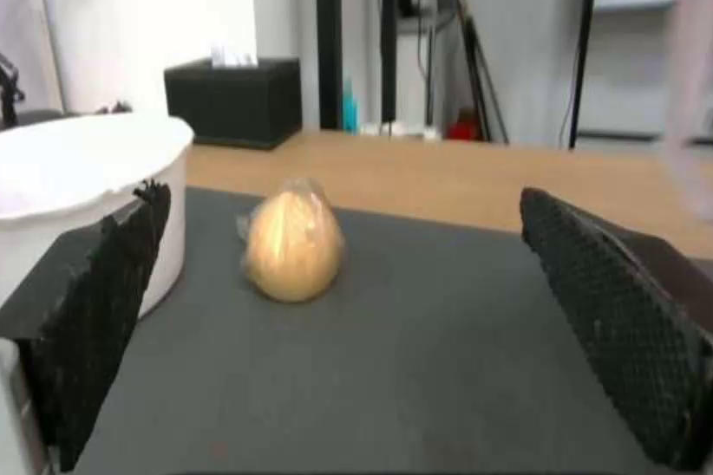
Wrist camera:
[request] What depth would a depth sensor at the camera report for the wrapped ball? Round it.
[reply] About 13 inches.
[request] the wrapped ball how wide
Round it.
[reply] About 3 inches, judging by the image.
